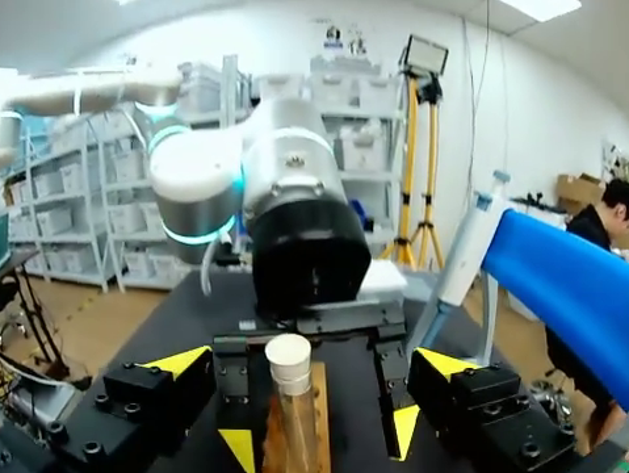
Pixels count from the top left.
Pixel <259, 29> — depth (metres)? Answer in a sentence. Seen from the camera, pixel <259, 29> lies at a depth of 1.922 metres.
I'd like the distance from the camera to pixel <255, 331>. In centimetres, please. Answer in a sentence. The camera sees pixel <255, 331> at a depth of 17.7 centimetres.
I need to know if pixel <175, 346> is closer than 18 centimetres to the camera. no
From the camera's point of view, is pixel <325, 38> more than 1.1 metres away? yes
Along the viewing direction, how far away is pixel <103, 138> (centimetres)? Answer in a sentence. Pixel <103, 138> lies at roughly 169.8 centimetres from the camera.
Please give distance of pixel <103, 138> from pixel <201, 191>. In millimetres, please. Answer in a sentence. Between pixel <103, 138> and pixel <201, 191>, the distance is 2321 millimetres.
